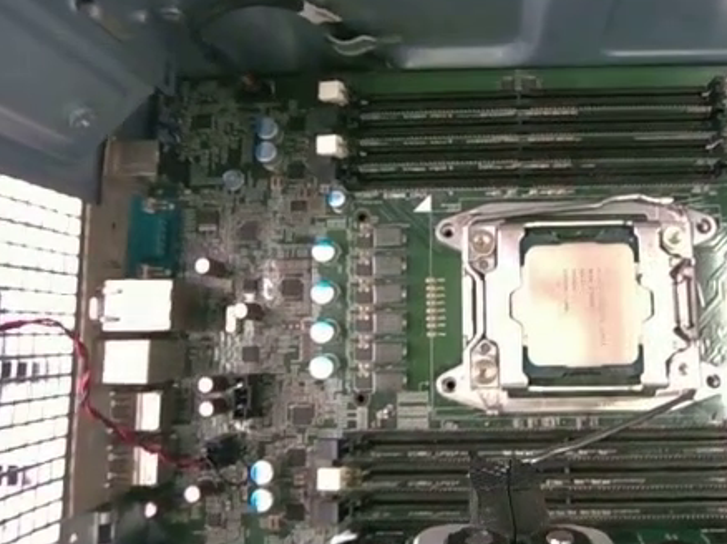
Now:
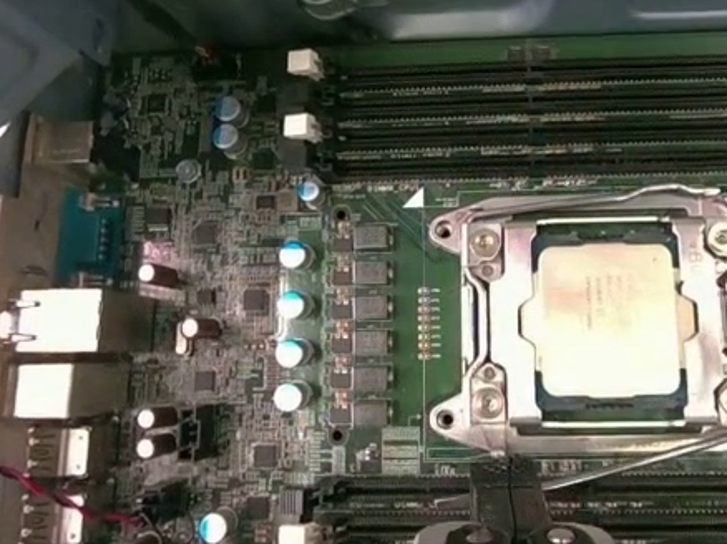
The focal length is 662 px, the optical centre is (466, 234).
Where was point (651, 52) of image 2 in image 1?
[620, 83]
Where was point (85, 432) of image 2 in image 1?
[156, 395]
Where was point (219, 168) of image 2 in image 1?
[259, 176]
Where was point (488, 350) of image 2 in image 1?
[484, 329]
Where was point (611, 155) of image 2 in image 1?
[586, 169]
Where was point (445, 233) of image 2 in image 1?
[449, 233]
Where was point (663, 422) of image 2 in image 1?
[624, 386]
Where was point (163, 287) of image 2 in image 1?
[213, 277]
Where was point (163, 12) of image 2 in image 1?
[218, 51]
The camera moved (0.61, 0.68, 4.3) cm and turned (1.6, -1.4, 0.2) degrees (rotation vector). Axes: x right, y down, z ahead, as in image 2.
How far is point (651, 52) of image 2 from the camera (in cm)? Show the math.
Match in image 1: (620, 83)
Lens distortion: small
Corrected for the turn = (620, 83) rotated by (-1.6, 1.4, -0.2) degrees = (636, 101)
Disparity in y = 101 - 52 = 49 px
Pixels from centre = 101 - 234 = -133 px
Depth = (focal length * move down - pixels from centre * move ahead) / disparity = (662 * 0.68 - (-133) * 4.3) / 49 = (450.16 - (-571.9)) / 49 = 1022.06 / 49 = 20.9 cm
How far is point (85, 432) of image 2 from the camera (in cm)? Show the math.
Match in image 1: (156, 395)
Lens distortion: small
Corrected for the turn = (156, 395) rotated by (-1.6, 1.4, -0.2) degrees = (174, 414)
Disparity in x = 174 - 85 = 89 px
Pixels from centre = 174 - 466 = -292 px
Depth = (focal length * move right - pixels from centre * move ahead) / disparity = (662 * 0.61 - (-292) * 4.3) / 89 = (403.82 - (-1255.6)) / 89 = 1659.42 / 89 = 18.6 cm
